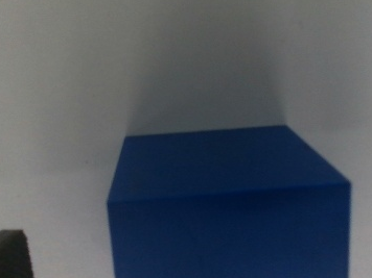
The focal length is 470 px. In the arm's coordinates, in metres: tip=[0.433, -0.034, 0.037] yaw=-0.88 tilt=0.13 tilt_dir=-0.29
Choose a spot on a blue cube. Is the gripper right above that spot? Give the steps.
Blue cube: at (227, 227)
Going straight down, the gripper lands at: (209, 265)
Error right in the picture ≈ 0.004 m
Error up in the picture ≈ 0.012 m
Picture right, in the arm's axes = (cos(yaw), sin(yaw)) = (cos(-0.88), sin(-0.88)) = (0.637, -0.771)
Picture up, in the arm's axes = (-sin(yaw), cos(yaw)) = (0.771, 0.637)
Move = error right × picture right + error up × picture up = 0.004 × (0.637, -0.771) + 0.012 × (0.771, 0.637) = (0.012, 0.005) m
Goal = tip + move = (0.433, -0.034) + (0.012, 0.005) = (0.445, -0.029) m
Length of the move = √(0.012² + 0.005²) = 0.013 m
Lined up (within 0.02 m)? 0.013 < 0.02, so yes
